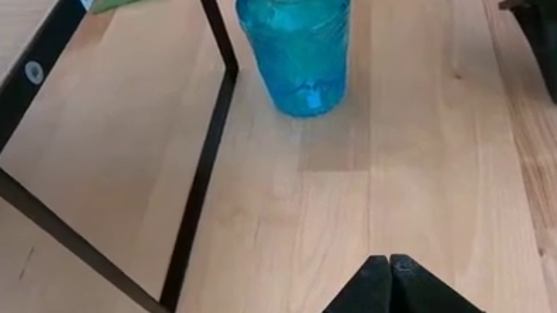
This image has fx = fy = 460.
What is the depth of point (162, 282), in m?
0.265
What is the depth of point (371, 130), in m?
0.319
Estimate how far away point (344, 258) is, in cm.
26.5
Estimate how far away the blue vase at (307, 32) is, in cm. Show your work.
Real size ≈ 6.3 cm
Opposite edges: (246, 32), (347, 32)
Size in pixels = 347 − 246 = 101 px
Distance from the camera = focal length × real size ÷ size in pixels = 460 × 6.3 ÷ 101 = 28.7 cm
